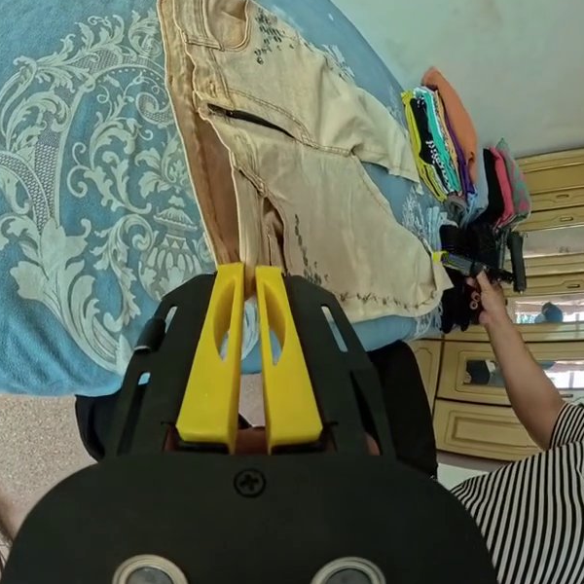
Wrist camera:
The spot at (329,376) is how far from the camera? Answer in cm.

Its depth is about 7.9 cm.

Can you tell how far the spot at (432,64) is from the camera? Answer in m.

The camera is 0.949 m from the spot at (432,64).

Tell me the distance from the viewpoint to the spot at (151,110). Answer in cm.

25.9 cm, roughly.

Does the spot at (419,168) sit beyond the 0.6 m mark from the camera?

Yes

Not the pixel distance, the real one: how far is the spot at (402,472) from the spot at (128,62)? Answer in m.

It's about 0.433 m.

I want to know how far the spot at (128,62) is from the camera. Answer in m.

Maybe 0.227 m.

